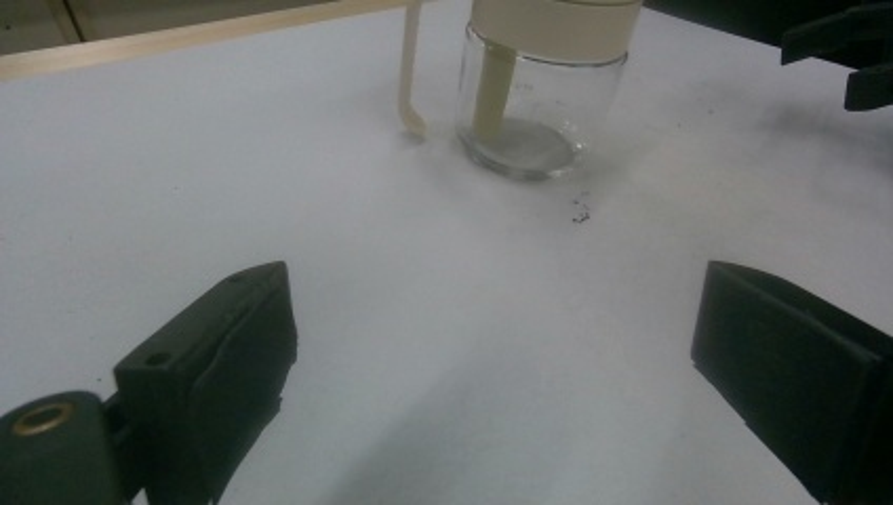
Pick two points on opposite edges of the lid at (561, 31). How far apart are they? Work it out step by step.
Physical size ≈ 7.0 cm
Edge pixels: (477, 31), (630, 31)
Apparent size = 630 - 477 = 153 px
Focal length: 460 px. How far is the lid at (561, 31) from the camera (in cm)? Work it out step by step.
Distance from the camera = focal length × physical size / apparent size = 460 × 7.0 / 153 = 21.0 cm
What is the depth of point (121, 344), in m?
0.16
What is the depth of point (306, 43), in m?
0.36
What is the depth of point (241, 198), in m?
0.22
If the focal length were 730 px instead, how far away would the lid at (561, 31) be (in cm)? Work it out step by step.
Distance from the camera = focal length × physical size / apparent size = 730 × 7.0 / 153 = 33.4 cm
